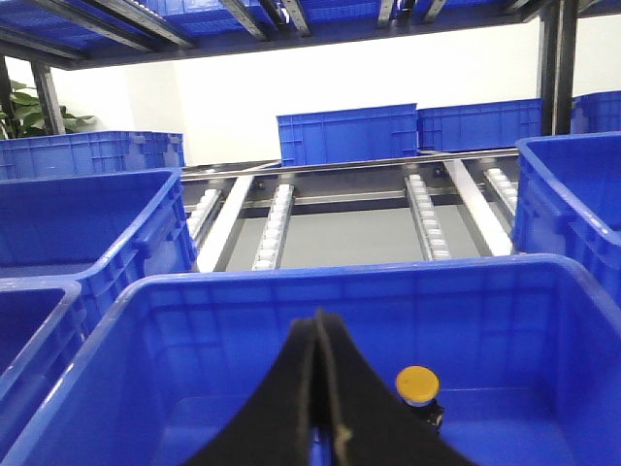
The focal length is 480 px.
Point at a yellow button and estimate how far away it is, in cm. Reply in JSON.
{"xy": [418, 383], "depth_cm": 43.6}
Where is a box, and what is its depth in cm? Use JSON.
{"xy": [340, 273], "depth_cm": 46.2}
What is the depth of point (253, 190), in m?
1.152
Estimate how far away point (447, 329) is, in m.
0.482
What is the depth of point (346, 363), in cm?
8.9
